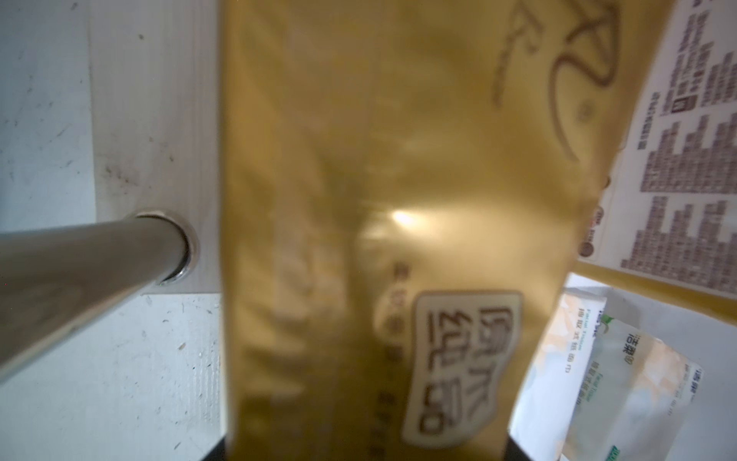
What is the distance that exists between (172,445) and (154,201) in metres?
0.178

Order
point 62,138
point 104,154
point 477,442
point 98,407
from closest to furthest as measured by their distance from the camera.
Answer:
point 477,442, point 104,154, point 62,138, point 98,407

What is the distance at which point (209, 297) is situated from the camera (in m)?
0.176

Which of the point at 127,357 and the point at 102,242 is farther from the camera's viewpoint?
the point at 127,357

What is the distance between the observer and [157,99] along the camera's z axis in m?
0.104

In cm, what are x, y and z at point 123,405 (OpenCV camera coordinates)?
(-16.2, 11.0, 17.1)

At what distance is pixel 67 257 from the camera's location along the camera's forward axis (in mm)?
56

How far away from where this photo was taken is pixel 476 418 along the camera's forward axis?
0.062m

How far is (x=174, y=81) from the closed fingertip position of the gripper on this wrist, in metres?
0.133

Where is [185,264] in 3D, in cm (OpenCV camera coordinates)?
(-7.4, 1.4, 10.5)

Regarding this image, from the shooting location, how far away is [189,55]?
10.4 centimetres

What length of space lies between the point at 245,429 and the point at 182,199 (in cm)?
8.9

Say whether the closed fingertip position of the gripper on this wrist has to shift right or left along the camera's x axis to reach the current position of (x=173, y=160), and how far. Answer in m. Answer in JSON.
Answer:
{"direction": "left", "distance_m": 0.081}

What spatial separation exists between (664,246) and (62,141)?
313 mm

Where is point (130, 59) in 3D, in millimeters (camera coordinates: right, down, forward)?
(-92, -62, 100)

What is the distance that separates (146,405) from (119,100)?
0.183 metres

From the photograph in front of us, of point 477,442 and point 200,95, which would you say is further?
point 200,95

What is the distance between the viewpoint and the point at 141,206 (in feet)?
0.349

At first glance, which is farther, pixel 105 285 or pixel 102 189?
pixel 102 189

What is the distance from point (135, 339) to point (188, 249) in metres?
0.119

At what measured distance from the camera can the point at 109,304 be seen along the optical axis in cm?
6.3

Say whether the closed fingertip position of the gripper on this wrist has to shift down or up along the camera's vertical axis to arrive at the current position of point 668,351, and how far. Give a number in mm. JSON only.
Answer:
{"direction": "down", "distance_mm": 53}

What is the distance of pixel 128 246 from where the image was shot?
0.241ft

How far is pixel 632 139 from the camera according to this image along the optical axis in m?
0.131

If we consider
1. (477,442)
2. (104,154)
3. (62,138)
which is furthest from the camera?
(62,138)

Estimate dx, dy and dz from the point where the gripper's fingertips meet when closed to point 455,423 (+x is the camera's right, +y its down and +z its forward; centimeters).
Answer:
(2.0, -0.8, -3.5)

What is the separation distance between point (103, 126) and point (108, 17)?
38mm
